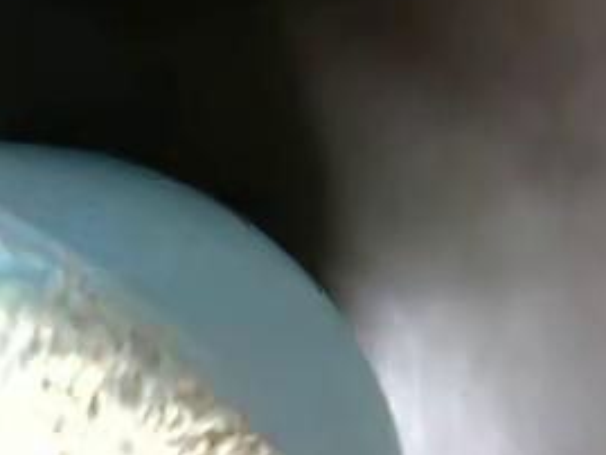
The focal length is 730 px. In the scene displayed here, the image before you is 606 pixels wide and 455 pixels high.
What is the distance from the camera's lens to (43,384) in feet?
0.356

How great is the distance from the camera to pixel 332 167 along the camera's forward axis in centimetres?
12.4

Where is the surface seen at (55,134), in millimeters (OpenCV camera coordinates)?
(-38, -14, 123)

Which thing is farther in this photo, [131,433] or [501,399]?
[501,399]

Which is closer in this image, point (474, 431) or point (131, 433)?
point (131, 433)

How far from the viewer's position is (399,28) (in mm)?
119

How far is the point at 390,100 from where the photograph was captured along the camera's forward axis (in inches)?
4.79

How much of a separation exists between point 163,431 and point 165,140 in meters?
0.046

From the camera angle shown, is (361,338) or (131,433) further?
(361,338)

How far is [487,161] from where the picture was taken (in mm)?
124

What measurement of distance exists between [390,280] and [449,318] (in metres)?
0.013

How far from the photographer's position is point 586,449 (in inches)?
5.50

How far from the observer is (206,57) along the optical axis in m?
0.120

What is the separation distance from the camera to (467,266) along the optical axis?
12.9 centimetres

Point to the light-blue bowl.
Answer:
(226, 262)

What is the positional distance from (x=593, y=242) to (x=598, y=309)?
1.4 cm

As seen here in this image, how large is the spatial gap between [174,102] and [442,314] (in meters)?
0.058

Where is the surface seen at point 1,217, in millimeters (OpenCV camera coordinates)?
(-34, -1, 90)
